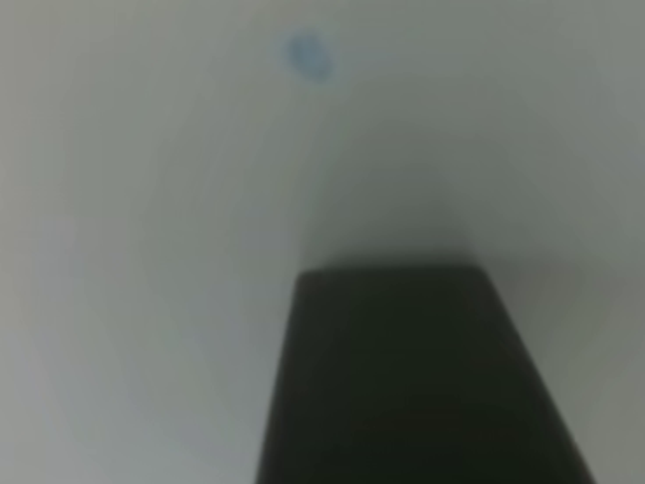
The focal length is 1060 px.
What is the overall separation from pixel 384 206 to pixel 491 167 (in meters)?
0.02

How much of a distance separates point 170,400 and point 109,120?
0.05 m

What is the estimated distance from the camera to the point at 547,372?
0.21m

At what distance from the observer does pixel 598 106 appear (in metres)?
0.20

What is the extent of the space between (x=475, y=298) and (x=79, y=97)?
0.258ft

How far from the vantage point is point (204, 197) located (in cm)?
19.9

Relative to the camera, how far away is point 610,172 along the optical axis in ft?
0.67

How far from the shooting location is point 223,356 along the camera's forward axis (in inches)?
8.06

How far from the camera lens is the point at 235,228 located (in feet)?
0.66

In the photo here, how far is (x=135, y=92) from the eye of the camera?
19.4 cm

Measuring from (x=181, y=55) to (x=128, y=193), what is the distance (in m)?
0.03

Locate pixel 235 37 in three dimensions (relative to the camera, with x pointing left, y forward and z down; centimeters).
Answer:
(1.5, 19.4, -3.6)

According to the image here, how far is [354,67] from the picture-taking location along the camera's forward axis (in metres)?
0.20

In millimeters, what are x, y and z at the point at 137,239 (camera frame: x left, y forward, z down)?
(34, 199, 0)

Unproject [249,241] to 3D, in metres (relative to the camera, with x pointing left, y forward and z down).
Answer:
(0.014, 0.201, 0.000)

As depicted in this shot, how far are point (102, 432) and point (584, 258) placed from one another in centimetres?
9.9

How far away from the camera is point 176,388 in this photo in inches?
8.09

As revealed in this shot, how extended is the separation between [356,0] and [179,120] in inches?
1.51
